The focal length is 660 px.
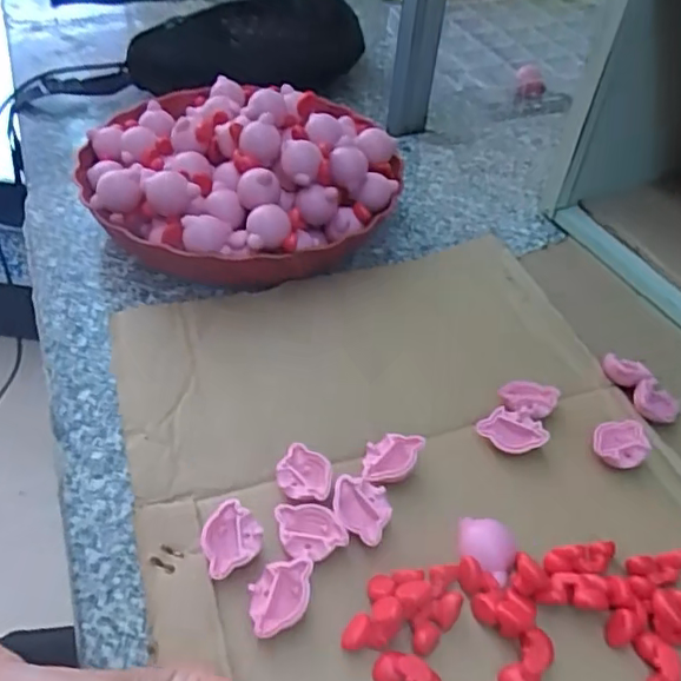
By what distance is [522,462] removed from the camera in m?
0.370

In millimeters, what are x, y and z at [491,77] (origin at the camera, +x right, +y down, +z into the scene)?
(169, -294, 736)

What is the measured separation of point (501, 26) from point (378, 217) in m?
0.465

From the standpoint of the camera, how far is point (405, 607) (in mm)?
294

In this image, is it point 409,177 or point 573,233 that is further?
point 409,177

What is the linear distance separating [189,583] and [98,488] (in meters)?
0.081

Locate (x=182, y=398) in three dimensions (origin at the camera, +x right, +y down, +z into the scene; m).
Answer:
(-0.095, 0.035, 0.396)

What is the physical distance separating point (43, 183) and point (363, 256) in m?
0.318

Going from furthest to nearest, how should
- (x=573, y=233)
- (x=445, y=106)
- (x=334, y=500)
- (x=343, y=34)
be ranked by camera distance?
(x=343, y=34)
(x=445, y=106)
(x=573, y=233)
(x=334, y=500)

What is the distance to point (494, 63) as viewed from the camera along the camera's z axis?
749 millimetres

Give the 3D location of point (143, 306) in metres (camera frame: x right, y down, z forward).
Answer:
(-0.136, -0.023, 0.454)

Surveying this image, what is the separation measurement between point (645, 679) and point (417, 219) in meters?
0.365

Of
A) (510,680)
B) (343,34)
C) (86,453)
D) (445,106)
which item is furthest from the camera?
(343,34)

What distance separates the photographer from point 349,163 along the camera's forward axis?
46.4 centimetres

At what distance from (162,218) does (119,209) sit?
0.031 metres

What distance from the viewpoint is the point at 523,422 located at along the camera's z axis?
14.75 inches

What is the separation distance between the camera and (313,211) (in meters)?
0.448

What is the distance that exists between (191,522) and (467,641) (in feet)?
0.480

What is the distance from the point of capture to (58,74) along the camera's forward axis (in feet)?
2.202

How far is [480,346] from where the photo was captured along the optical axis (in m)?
0.429

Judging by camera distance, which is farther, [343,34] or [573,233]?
[343,34]

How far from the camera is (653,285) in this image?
1.504ft

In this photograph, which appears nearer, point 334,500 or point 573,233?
point 334,500
